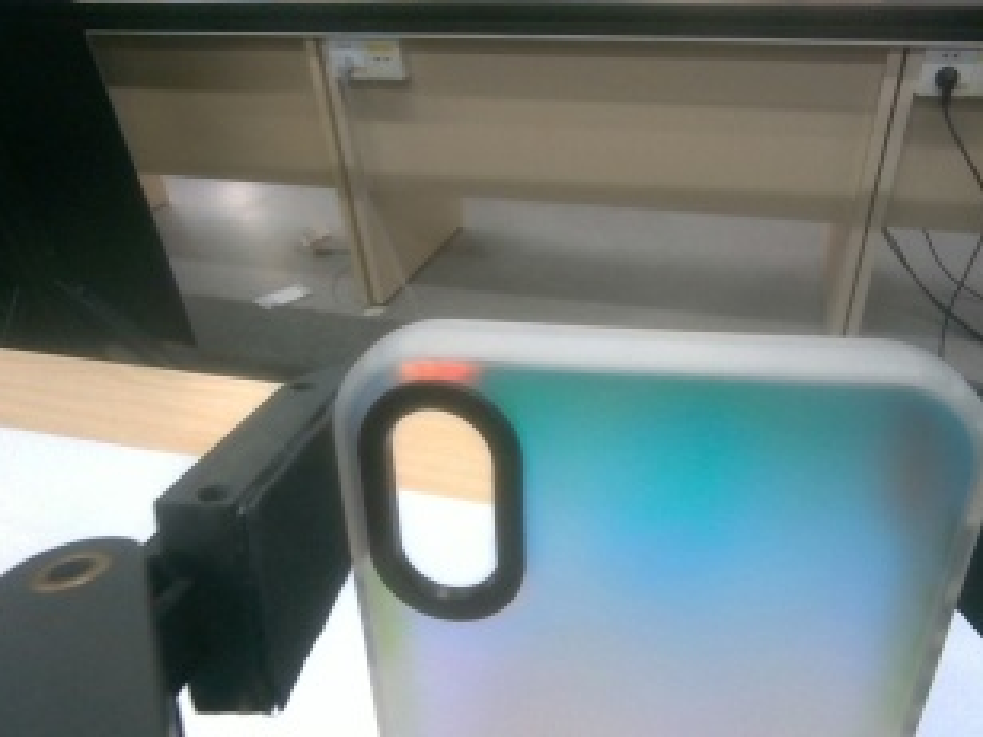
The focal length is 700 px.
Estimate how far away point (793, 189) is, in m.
1.496
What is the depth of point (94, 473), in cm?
38.4
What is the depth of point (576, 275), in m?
2.024
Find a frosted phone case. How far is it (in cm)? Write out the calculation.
Position in the image: (745, 473)
Edges: (349, 529), (975, 529)
Span in pixels = 975 - 349 = 626 px
True span ≈ 7.0 cm
Depth = focal length * true span / span in pixels = 700 * 7.0 / 626 = 7.8 cm
